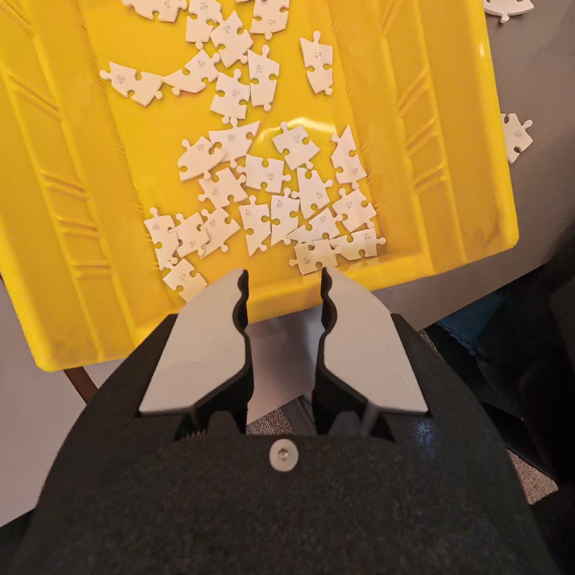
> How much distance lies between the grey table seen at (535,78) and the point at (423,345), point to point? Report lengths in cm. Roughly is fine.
27
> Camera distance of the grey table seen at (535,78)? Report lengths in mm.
196
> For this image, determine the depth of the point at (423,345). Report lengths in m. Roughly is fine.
0.08
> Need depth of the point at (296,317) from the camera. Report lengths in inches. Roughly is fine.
8
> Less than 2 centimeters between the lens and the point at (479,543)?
No.
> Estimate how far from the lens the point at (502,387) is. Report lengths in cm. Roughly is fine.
32
